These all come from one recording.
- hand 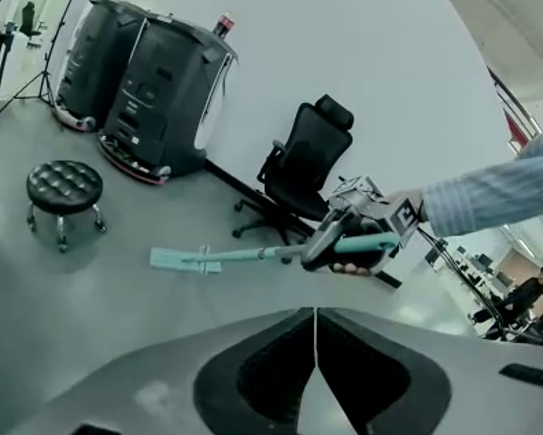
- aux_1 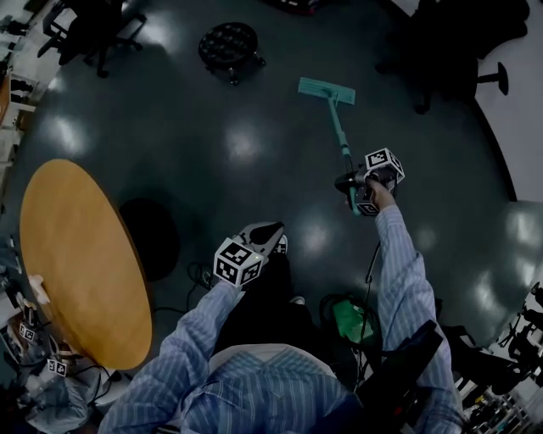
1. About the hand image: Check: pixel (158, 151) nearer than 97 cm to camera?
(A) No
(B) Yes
A
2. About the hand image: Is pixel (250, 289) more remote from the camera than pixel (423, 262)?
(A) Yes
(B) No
B
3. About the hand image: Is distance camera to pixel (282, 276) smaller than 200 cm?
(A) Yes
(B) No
A
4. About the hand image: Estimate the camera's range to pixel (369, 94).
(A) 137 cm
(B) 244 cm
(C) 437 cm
A
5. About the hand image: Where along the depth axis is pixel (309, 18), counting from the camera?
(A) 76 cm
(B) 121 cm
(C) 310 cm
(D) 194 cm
B
